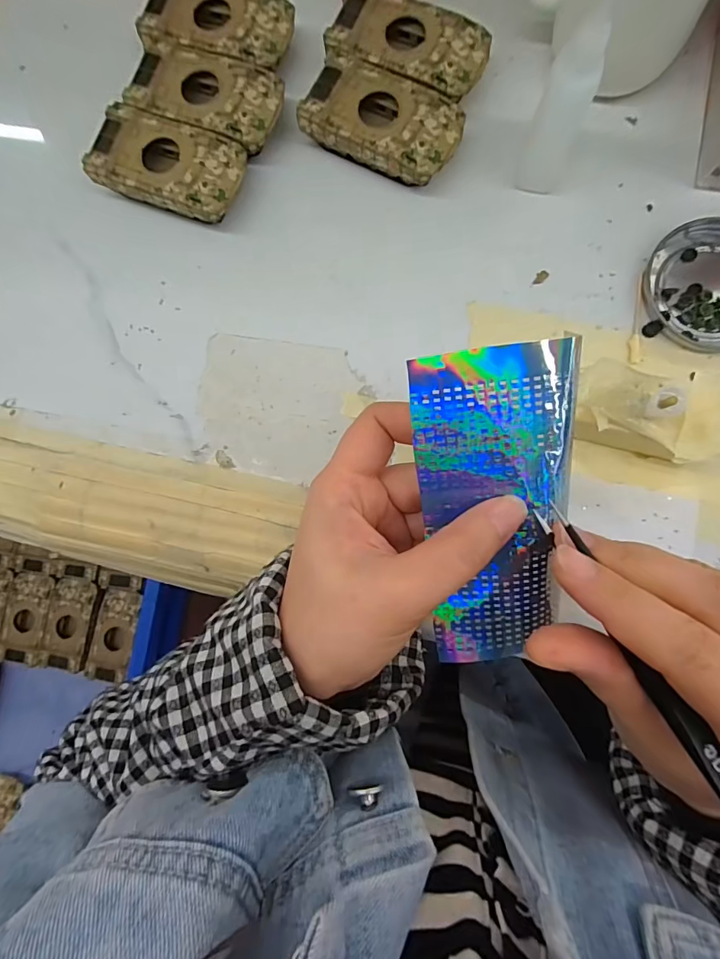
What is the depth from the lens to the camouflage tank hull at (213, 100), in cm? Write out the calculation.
Edges: (140, 63), (277, 121)
True size across the view ≈ 9.7 cm
Apparent size = √((277 - 140)² + (121 - 63)²) = 149 px
Focal length ≈ 450 px
Distance = focal length · true size / apparent size = 450 · 9.7 / 149 = 29.3 cm
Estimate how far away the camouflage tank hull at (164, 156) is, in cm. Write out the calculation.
Edges: (95, 140), (240, 188)
True size across the view ≈ 9.8 cm
Apparent size = √((240 - 95)² + (188 - 140)²) = 153 px
Distance = focal length · true size / apparent size = 450 · 9.8 / 153 = 28.8 cm
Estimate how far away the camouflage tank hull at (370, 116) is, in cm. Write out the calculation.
Edges: (311, 89), (454, 153)
True size across the view ≈ 9.8 cm
Apparent size = √((454 - 311)² + (153 - 89)²) = 157 px
Distance = focal length · true size / apparent size = 450 · 9.8 / 157 = 28.1 cm
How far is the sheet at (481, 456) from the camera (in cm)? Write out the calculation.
Edges: (493, 345), (516, 656)
True size across the view ≈ 12.2 cm
Apparent size = √((516 - 493)² + (656 - 345)²) = 312 px
Distance = focal length · true size / apparent size = 450 · 12.2 / 312 = 17.6 cm
